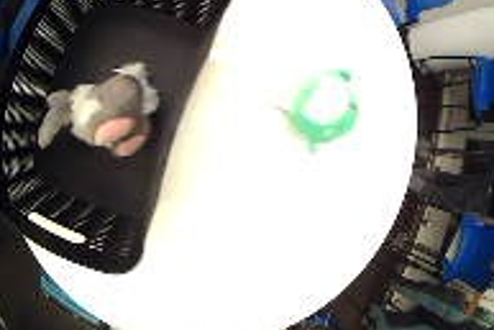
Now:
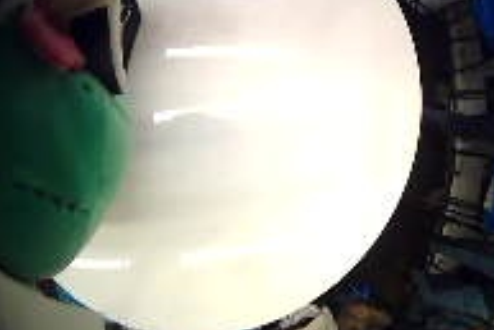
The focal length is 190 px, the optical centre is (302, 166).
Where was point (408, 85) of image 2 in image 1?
[404, 157]
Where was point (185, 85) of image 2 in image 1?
[243, 132]
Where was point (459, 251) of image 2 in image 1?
[418, 293]
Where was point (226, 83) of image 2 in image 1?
[276, 138]
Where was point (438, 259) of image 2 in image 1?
[396, 298]
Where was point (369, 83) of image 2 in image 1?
[377, 153]
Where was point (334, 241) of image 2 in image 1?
[325, 274]
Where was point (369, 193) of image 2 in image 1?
[359, 239]
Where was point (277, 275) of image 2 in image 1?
[277, 297]
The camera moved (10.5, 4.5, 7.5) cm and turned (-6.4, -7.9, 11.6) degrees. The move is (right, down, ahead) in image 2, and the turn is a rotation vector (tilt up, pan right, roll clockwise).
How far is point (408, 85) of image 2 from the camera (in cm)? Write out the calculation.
Match in image 1: (404, 157)
Lens distortion: too large to triangulate
Depth ≈ 41.8 cm
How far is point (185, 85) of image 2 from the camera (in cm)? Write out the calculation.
Match in image 1: (243, 132)
Lens distortion: too large to triangulate
Depth ≈ 24.6 cm
